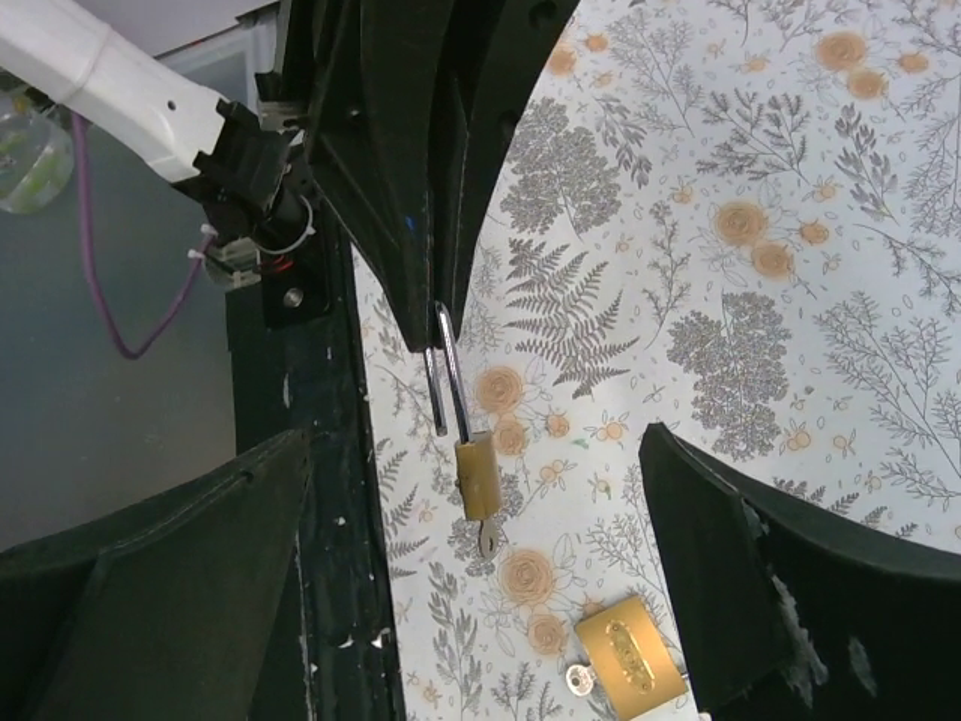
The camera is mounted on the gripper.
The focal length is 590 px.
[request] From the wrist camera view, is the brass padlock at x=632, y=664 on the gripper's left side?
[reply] No
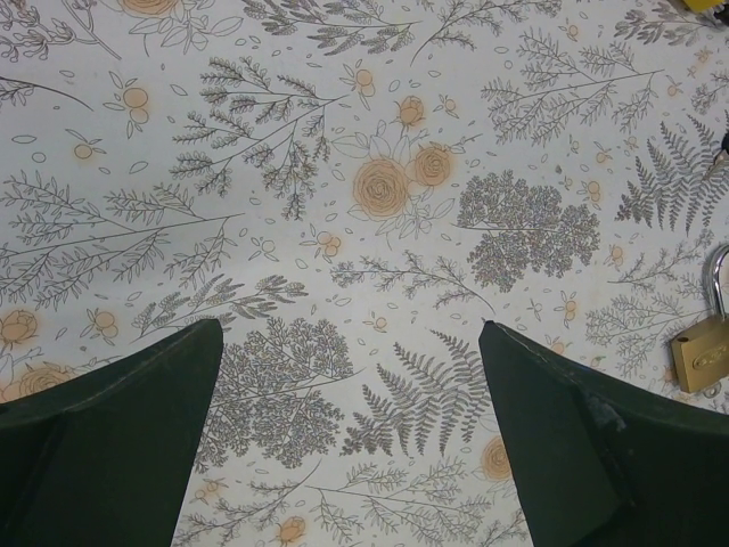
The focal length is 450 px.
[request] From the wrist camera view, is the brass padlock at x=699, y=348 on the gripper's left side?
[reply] No
